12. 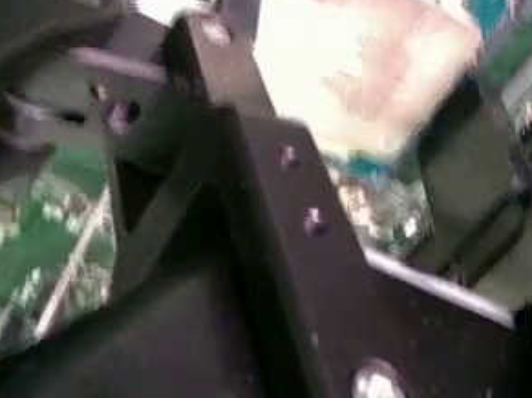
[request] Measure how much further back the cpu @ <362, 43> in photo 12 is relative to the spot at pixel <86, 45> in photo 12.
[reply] About 1.4 in further away.
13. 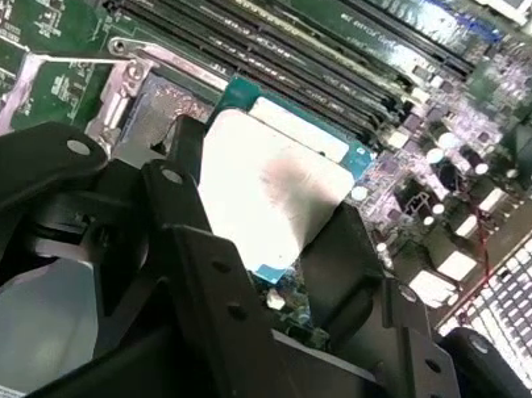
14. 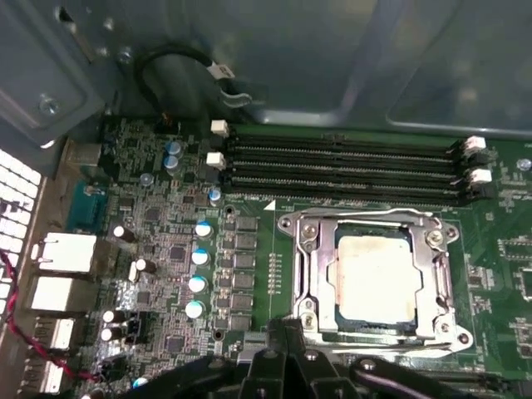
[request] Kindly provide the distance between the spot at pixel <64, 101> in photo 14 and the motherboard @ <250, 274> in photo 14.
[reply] Close to 4.6 in.
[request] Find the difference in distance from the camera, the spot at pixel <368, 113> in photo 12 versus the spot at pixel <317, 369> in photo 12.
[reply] About 3.3 in.
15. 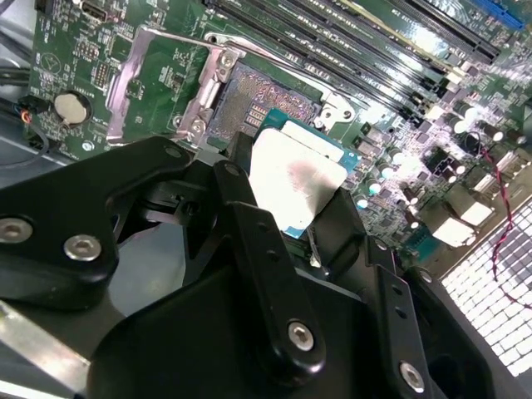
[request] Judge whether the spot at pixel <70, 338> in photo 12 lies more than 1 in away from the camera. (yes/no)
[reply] Yes.
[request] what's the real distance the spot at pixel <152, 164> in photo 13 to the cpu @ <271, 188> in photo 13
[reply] approx 2.0 in
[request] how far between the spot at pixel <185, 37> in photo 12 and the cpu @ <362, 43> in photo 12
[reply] They're about 1.8 in apart.
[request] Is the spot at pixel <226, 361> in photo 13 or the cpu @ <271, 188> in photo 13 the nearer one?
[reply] The spot at pixel <226, 361> in photo 13 is nearer the lens.
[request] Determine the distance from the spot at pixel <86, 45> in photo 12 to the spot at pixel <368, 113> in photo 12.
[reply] Roughly 2.6 in.
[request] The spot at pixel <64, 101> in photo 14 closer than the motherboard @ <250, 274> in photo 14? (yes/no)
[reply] Yes.
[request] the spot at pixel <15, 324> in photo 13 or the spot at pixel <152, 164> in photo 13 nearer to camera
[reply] The spot at pixel <152, 164> in photo 13 is the nearer one.
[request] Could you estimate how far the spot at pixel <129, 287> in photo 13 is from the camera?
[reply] The camera is 3.9 in from the spot at pixel <129, 287> in photo 13.
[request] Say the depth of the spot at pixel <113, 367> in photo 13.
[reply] Roughly 2.7 in from the viewpoint.
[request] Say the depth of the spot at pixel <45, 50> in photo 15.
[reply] Roughly 7.9 in from the viewpoint.
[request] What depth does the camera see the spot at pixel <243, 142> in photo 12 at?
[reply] Roughly 3.4 in.
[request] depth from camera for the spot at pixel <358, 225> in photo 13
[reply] The spot at pixel <358, 225> in photo 13 sits about 5.9 in away.
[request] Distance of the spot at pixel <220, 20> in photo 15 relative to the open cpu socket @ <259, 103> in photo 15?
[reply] Looks like 2.0 in.
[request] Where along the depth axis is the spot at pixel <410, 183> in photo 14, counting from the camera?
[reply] Roughly 7.7 in from the viewpoint.
